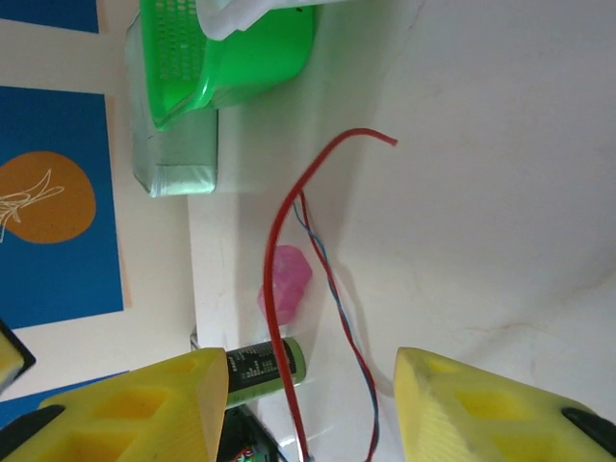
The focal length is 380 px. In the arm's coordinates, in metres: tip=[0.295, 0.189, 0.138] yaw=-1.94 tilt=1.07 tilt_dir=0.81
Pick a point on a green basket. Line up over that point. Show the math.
Green basket: pixel (223, 66)
Going straight down, the gripper lands at: (569, 292)
Error right in the image ≈ -0.190 m
Error up in the image ≈ 0.126 m
Image right, in the arm's axes = (cos(yaw), sin(yaw)) = (cos(-1.94), sin(-1.94)) = (-0.361, -0.933)
Image up, in the arm's axes = (-sin(yaw), cos(yaw)) = (0.933, -0.361)
Move = error right * image right + error up * image up = -0.190 * (-0.361, -0.933) + 0.126 * (0.933, -0.361) = (0.186, 0.132) m
Goal = tip + move = (0.295, 0.189) + (0.186, 0.132) = (0.481, 0.321) m
Length of the move = sqrt(0.186^2 + 0.132^2) = 0.228 m
Lined up already (within 0.02 m)? 0.228 >= 0.02, so no
